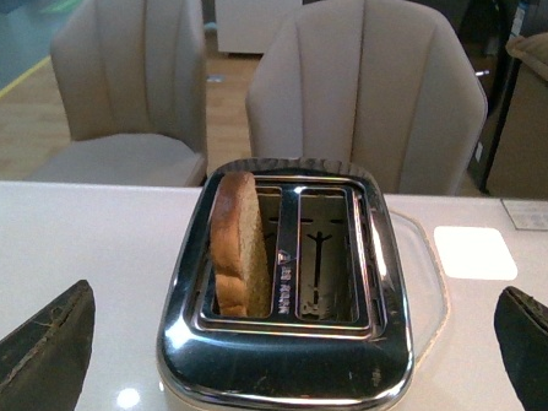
How far is the bread at (234, 243) in front of your fingers, counting only the direction they point? Answer in centimetres.

Looks like 17.6 centimetres.

How far is the toaster at (286, 352) in front of your fingers, counting only the direction they point? Answer in centimetres.

Looks like 11.6 centimetres.

Is the bread at (234, 243) left or right of the robot hand?

Left, no doubt.

